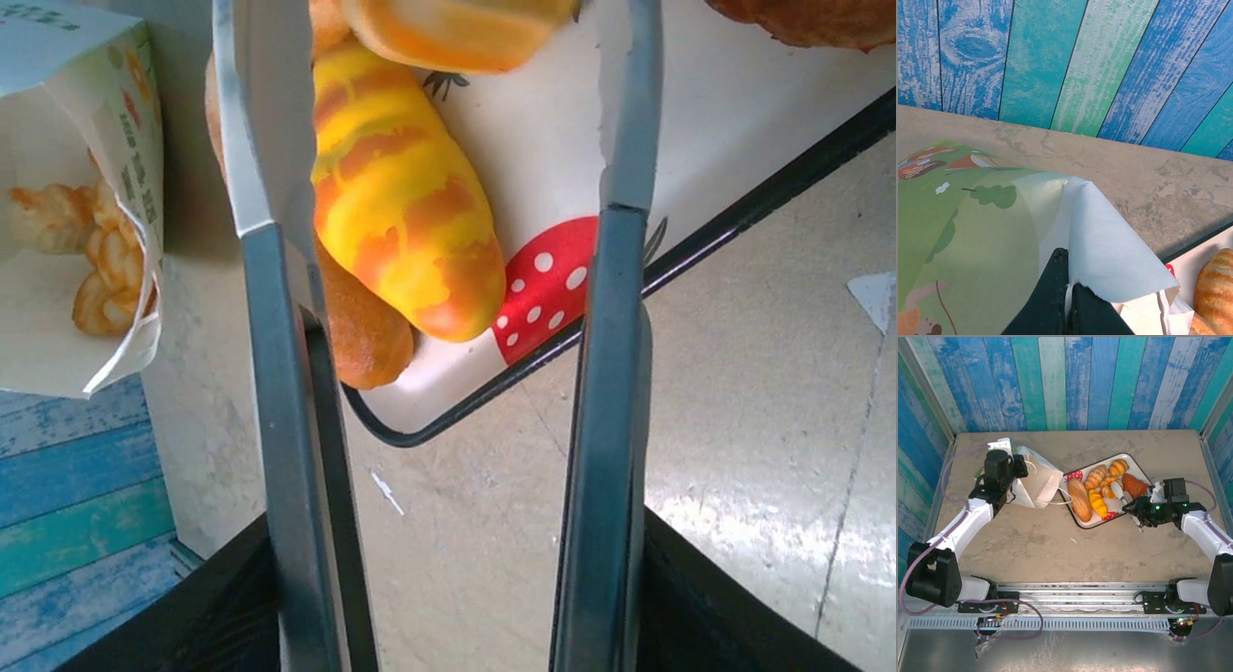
**Work out whether point [283, 249] or the pale ridged pastry at pixel [56, 216] is the more distant one.**
the pale ridged pastry at pixel [56, 216]

**Work out whether point [441, 193] or point [70, 585] is the more distant one.**
point [70, 585]

**Work out whether point [388, 633] or point [145, 486] is the more distant one.**
point [145, 486]

**Work out whether point [834, 464] or point [513, 131] is the more distant one.**
point [513, 131]

